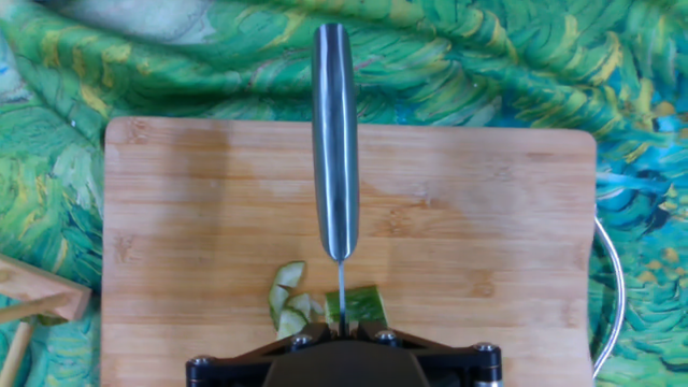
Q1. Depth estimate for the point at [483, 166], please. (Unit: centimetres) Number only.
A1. 34.2

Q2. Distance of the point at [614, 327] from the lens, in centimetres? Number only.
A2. 35.0

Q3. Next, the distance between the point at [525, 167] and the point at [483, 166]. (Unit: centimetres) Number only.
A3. 3.0

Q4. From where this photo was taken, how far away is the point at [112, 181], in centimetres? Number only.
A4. 32.9

